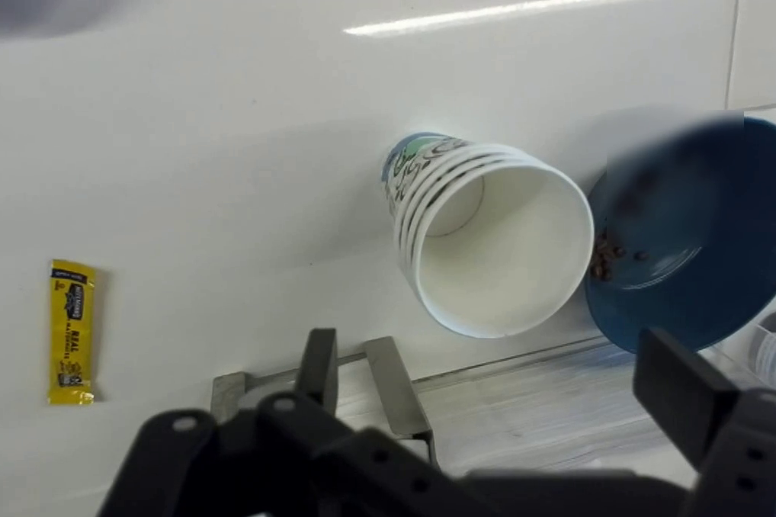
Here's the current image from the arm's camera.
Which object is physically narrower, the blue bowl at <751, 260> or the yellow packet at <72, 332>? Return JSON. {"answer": "yellow packet"}
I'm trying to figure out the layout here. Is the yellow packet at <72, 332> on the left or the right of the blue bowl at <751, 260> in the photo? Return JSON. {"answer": "left"}
